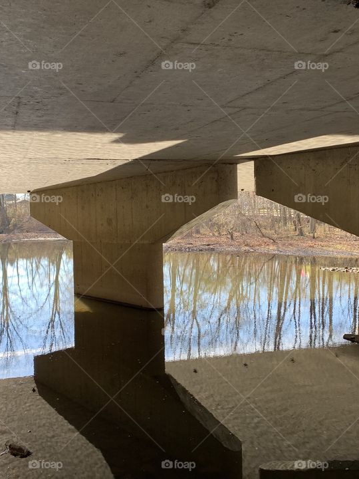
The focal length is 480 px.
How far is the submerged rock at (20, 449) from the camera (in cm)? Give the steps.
Edges: (5, 444), (31, 454)
Real span ≈ 32.2 cm
Apparent span = √((31 − 5)² + (454 − 444)²) = 28 px
Distance from the camera = focal length × real span / apparent span = 480 × 32.2 / 28 = 552.0 cm
